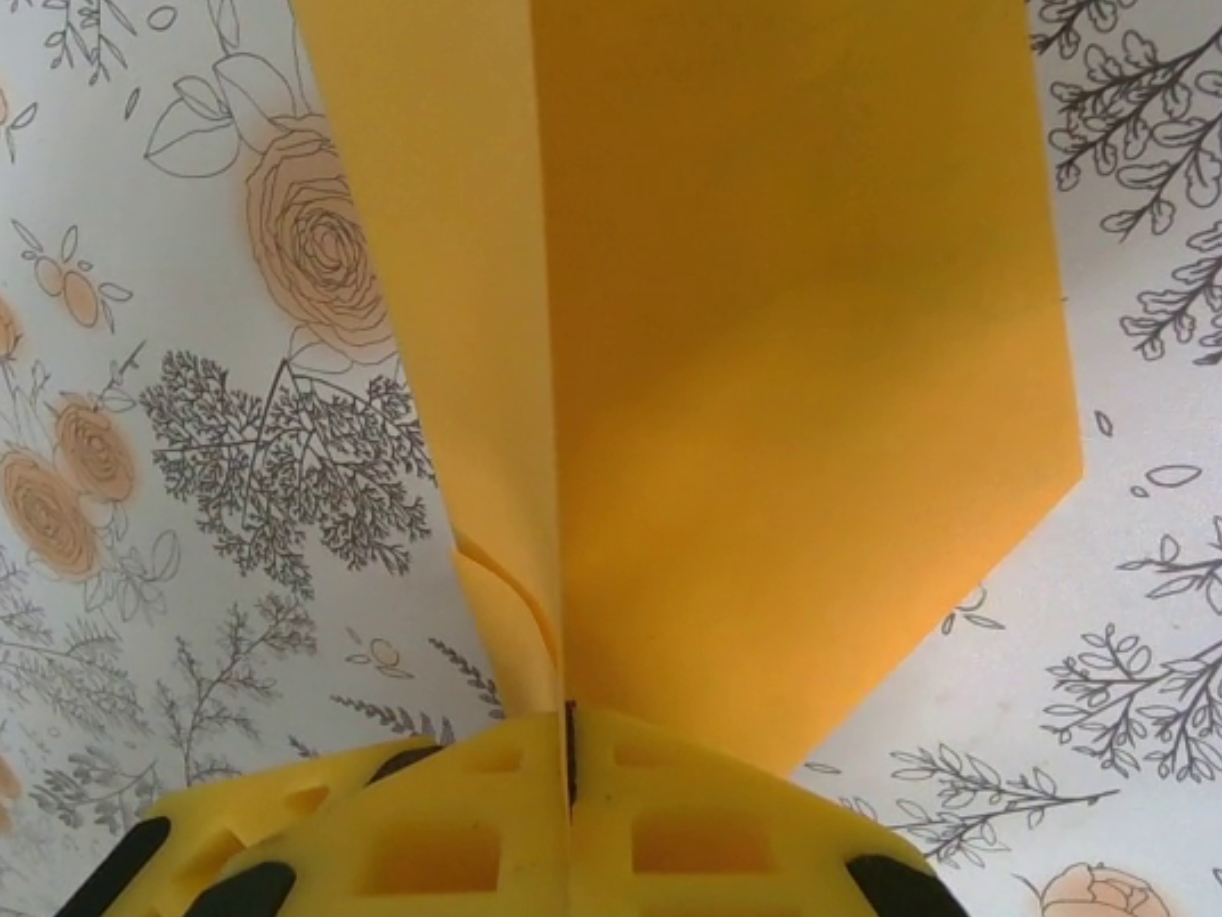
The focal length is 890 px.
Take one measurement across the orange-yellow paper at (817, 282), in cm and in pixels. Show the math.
Actual size: about 9.7 cm
Opposite edges: (400, 335), (1054, 253)
Size in pixels = sqrt((1054 - 400)^2 + (335 - 253)^2) = 659 px
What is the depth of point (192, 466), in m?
0.200
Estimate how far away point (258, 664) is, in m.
0.222
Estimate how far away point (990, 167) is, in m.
0.099
